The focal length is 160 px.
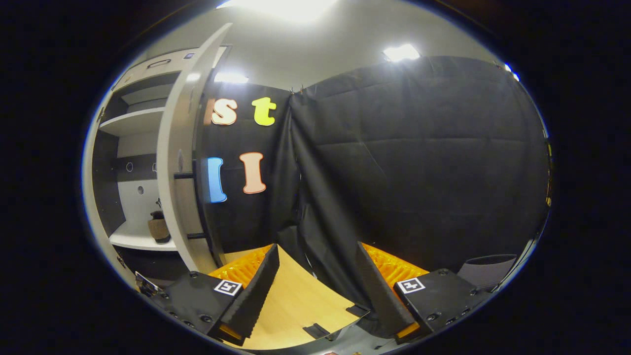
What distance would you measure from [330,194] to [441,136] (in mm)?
701

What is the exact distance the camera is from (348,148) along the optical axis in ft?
2.62

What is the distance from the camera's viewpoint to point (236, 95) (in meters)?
0.88

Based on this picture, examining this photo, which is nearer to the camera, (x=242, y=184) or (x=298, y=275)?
(x=298, y=275)

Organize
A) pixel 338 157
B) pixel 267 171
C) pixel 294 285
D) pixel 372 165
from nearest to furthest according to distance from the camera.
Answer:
1. pixel 294 285
2. pixel 372 165
3. pixel 338 157
4. pixel 267 171

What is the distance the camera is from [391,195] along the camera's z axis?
2.120ft

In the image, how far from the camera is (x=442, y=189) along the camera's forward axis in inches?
19.04

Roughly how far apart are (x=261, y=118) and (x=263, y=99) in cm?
19.5

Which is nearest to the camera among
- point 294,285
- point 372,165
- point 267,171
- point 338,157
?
point 294,285

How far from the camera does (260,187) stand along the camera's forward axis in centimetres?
106.6

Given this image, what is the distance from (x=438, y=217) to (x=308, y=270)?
97.4 cm

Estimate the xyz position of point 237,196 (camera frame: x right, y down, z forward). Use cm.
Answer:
(-51.5, 11.9, 94.3)

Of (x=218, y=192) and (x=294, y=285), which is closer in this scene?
(x=294, y=285)

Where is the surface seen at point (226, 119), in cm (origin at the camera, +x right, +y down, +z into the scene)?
(-60.4, -47.1, 85.6)

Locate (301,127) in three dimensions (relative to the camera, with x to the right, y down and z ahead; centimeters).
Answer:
(-10.8, -44.4, 108.8)

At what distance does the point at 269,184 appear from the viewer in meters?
1.11

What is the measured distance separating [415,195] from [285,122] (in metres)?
1.10

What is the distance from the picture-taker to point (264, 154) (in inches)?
42.57

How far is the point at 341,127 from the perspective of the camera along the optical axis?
2.713 ft

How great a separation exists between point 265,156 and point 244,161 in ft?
0.56

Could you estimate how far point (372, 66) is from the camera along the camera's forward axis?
649 millimetres

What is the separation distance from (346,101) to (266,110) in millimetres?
627

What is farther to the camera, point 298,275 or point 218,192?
point 218,192
